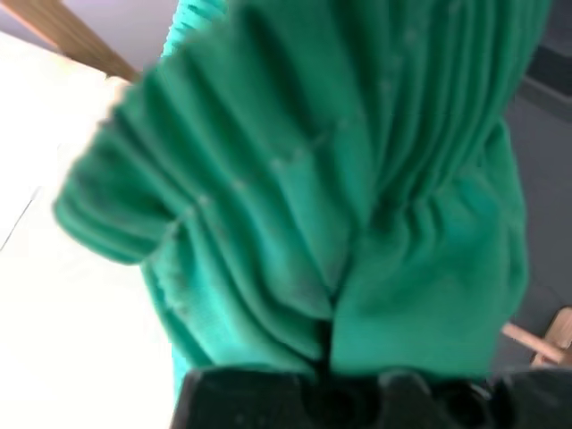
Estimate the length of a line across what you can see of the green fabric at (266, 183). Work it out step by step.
True span: about 9.6 cm
Endpoints: (68, 179), (521, 189)
Span in pixels = sqrt((521 - 68)^2 + (189 - 179)^2) = 453 px
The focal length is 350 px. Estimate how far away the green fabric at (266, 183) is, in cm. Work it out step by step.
Depth = focal length * true span / span in pixels = 350 * 9.6 / 453 = 7.4 cm
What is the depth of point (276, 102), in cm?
6.3
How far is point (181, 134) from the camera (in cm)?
6.3
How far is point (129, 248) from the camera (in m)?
0.070
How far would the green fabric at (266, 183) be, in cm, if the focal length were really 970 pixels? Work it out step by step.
Depth = focal length * true span / span in pixels = 970 * 9.6 / 453 = 20.6 cm
